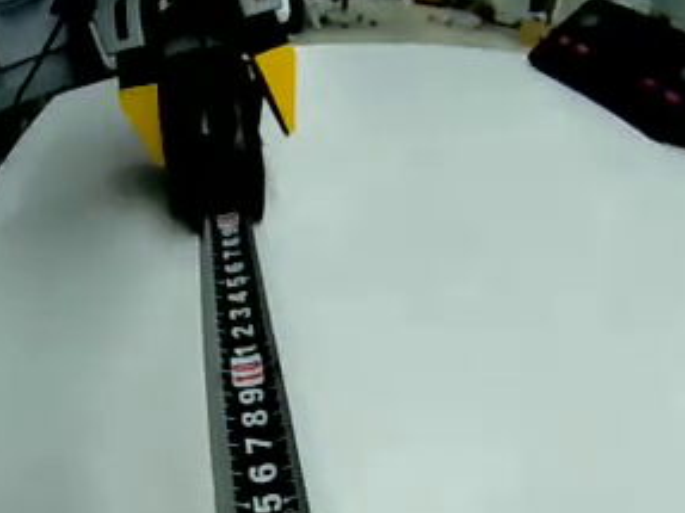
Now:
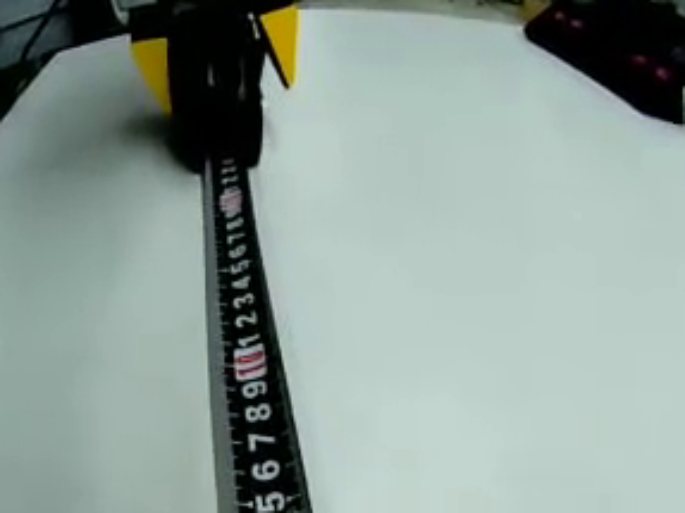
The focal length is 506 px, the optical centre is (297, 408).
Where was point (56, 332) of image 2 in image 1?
[52, 403]
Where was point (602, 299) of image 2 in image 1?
[625, 346]
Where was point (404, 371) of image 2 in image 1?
[421, 442]
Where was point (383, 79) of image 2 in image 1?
[386, 116]
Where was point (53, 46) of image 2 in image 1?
[51, 88]
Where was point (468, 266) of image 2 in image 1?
[485, 319]
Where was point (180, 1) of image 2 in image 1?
[175, 40]
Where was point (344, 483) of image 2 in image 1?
out of view
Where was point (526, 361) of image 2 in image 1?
[549, 423]
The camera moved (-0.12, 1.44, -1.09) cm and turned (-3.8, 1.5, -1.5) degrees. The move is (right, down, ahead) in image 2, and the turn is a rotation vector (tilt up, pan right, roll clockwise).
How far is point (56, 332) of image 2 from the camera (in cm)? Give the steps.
In image 1: (52, 403)
Lens distortion: too large to triangulate
Depth ≈ 19.0 cm
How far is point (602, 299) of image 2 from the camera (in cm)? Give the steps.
In image 1: (625, 346)
Lens distortion: too large to triangulate
Depth ≈ 19.9 cm
